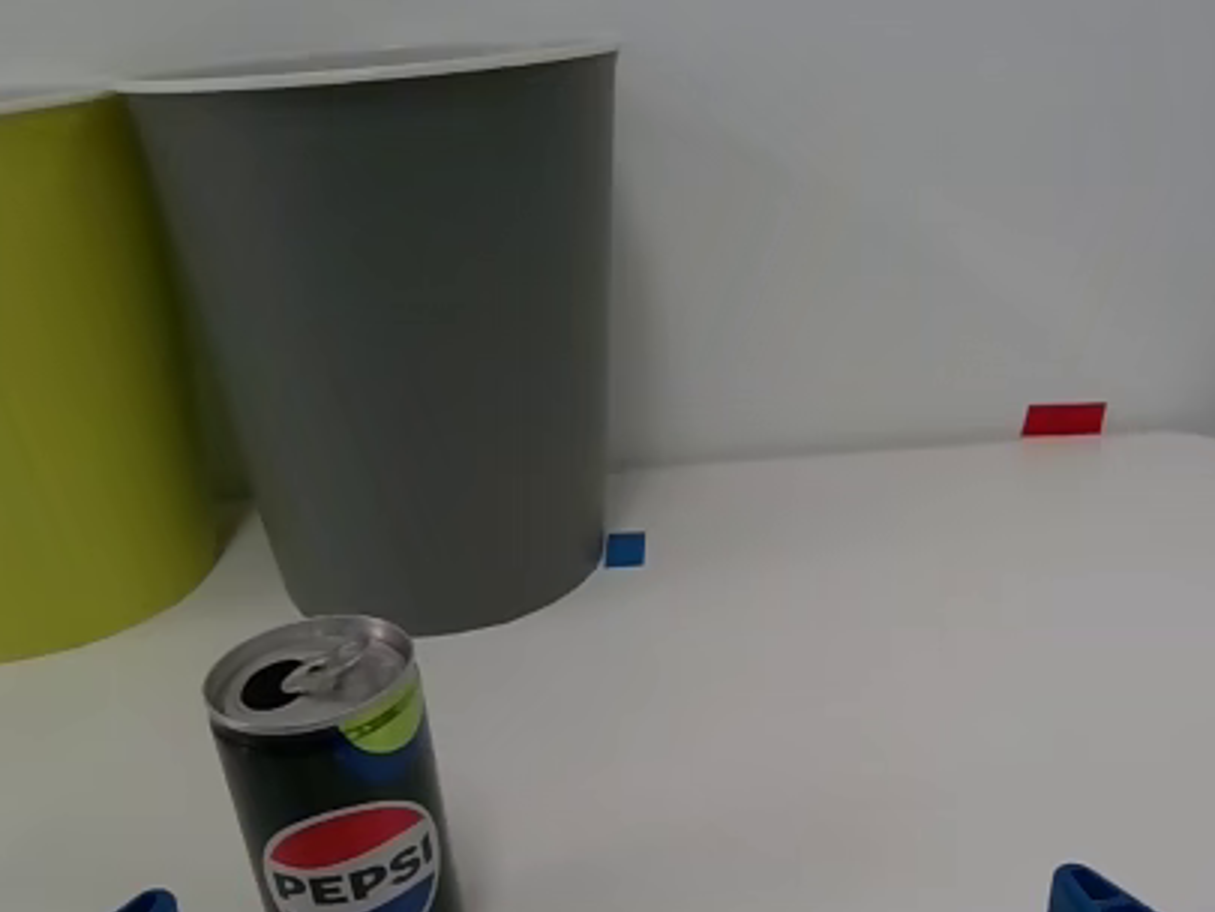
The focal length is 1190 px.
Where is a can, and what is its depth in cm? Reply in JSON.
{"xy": [328, 760], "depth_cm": 27.5}
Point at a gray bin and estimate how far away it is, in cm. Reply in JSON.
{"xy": [403, 319], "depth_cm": 44.2}
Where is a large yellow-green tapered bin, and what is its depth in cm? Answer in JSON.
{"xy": [49, 439], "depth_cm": 49.2}
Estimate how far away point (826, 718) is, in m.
0.436
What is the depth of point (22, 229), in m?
0.451
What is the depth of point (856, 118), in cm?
58.5
